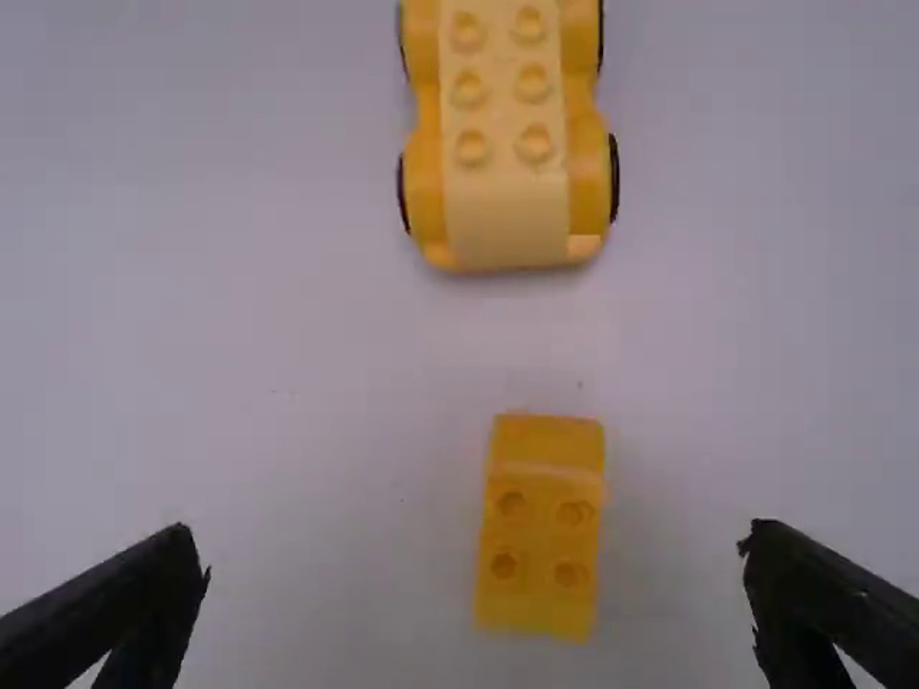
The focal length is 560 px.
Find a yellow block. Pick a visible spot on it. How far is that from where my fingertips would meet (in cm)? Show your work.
Where the fingertips would meet: at (474, 553), depth ≈ 9.5 cm
Yellow block: at (543, 484), depth ≈ 14.6 cm
Forward = object depth − fingertip depth = 14.6 − 9.5 = 5.1 cm
Right of the fingertips ≈ 1.8 cm
Down from the fingertips ≈ 0.1 cm
Distance = √(forward² + right² + down²) = √(5.1² + 1.8² + 0.1²) = 5.4 cm
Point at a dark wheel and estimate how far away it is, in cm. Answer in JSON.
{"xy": [613, 147], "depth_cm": 15.1}
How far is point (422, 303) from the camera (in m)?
0.18
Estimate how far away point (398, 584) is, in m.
0.17
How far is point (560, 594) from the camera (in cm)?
14.5
